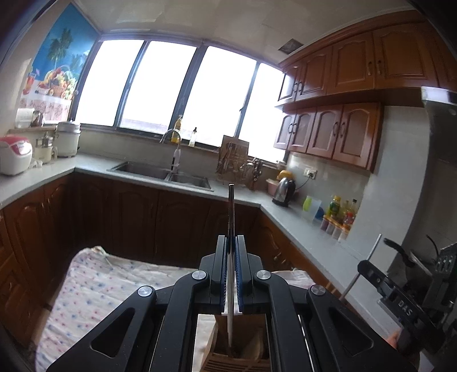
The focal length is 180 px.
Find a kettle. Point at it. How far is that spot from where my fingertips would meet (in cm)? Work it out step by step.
Where the fingertips would meet: pixel (230, 242), depth ≈ 13.1 cm
Kettle: pixel (286, 187), depth ≈ 140.0 cm
Ahead = object depth − fingertip depth = 140.0 − 13.1 = 126.9 cm
Right of the fingertips ≈ 45.1 cm
Down from the fingertips ≈ -9.9 cm
Straight-line distance = √(ahead² + right² + down²) = √(126.9² + 45.1² + (-9.9)²) = 135.0 cm
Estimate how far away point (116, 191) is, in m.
0.97
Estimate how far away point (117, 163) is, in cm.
121.6
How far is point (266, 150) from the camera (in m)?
1.86
